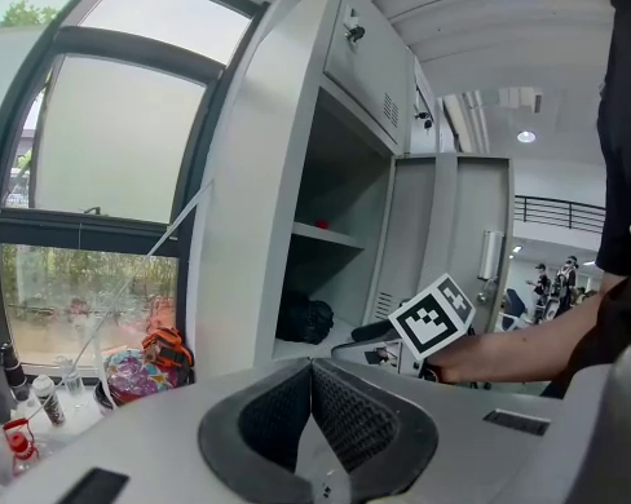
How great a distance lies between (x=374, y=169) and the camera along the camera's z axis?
1.561 ft

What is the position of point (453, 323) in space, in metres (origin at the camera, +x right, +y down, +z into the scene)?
(0.147, 0.074, 0.175)

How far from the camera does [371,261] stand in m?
0.460

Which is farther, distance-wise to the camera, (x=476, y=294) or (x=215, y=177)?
(x=215, y=177)

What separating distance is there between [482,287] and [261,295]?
1.275ft

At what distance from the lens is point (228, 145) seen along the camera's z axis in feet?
1.513

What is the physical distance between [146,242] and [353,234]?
784 millimetres

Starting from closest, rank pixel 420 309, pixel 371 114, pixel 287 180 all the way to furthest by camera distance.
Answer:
pixel 420 309 → pixel 287 180 → pixel 371 114

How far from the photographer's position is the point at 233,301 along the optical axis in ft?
0.995

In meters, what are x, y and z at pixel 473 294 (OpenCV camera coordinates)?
(0.302, 0.075, 0.310)

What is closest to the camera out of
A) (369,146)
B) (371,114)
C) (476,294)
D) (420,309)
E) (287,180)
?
(420,309)

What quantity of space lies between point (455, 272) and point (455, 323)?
209 millimetres

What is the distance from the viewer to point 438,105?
668 mm

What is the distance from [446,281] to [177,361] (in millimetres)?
817

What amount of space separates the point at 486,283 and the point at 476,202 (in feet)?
0.519

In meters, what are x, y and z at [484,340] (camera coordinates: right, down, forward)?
(0.214, 0.107, 0.187)

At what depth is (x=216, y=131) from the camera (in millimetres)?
720

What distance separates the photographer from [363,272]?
0.471 metres

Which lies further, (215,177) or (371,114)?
(215,177)

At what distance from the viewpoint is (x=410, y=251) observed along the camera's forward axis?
39.6 centimetres

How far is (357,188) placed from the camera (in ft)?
1.683

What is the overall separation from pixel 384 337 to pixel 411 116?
1.876 feet

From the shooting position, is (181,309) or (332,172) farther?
(181,309)
